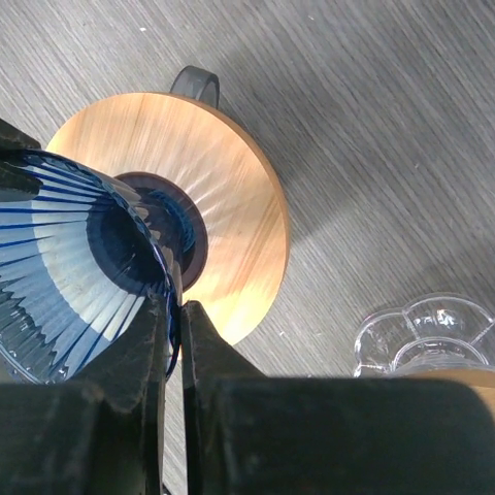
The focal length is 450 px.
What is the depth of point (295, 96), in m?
0.24
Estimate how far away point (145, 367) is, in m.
0.09
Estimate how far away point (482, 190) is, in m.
0.22
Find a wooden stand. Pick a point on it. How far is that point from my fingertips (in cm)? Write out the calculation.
Where the fingertips would meet: pixel (175, 307), depth ≈ 14.9 cm
Wooden stand: pixel (155, 133), depth ≈ 17.4 cm
Forward = object depth - fingertip depth = 17.4 - 14.9 = 2.5 cm
Right of the fingertips ≈ -0.8 cm
Down from the fingertips ≈ -6.5 cm
Total distance = √(forward² + right² + down²) = √(2.5² + (-0.8)² + (-6.5)²) = 7.0 cm
